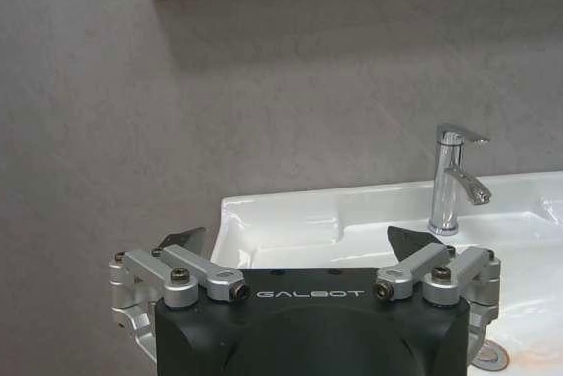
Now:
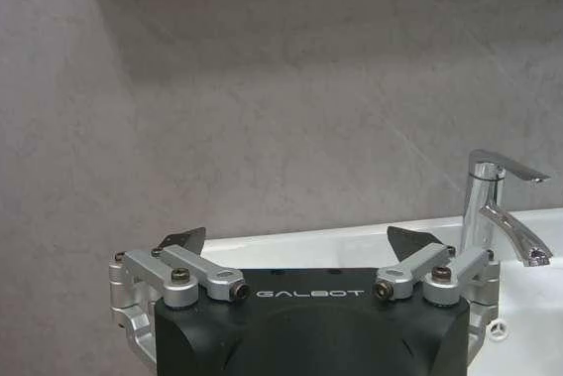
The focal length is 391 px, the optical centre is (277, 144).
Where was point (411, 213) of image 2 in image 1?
[396, 176]
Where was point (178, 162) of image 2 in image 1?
[214, 134]
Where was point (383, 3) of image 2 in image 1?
[372, 12]
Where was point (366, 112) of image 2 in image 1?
[359, 96]
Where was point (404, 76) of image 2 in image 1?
[389, 68]
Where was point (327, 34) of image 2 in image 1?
[329, 35]
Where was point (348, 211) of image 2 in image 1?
[346, 175]
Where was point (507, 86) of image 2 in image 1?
[471, 76]
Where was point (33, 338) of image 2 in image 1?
[95, 276]
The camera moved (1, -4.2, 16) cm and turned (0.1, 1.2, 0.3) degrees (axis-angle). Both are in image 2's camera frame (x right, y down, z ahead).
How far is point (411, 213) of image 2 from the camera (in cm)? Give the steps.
Match in image 1: (396, 176)
Lens distortion: small
Corrected for the turn = (396, 176) rotated by (-0.1, -1.2, -0.3) degrees = (387, 176)
Parallax in y = 176 − 213 = -37 px
Pixels from centre = 176 − 144 = 32 px
Depth = (focal length × move down − pixels from centre × move ahead) / parallax = (391 × (-4.2) − 32 × 16) / (-37) = (-1642.2 − 512) / (-37) = -2154.2 / (-37) = 58.2 cm
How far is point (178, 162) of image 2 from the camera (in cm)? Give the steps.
Match in image 1: (214, 134)
Lens distortion: small
Corrected for the turn = (214, 134) rotated by (-0.1, -1.2, -0.3) degrees = (206, 135)
Parallax in x = 206 − 178 = 28 px
Pixels from centre = 206 − 277 = -71 px
Depth = (focal length × move right − pixels from centre × move ahead) / parallax = (391 × 1 − (-71) × 16) / 28 = (391 − (-1136)) / 28 = 1527 / 28 = 54.5 cm
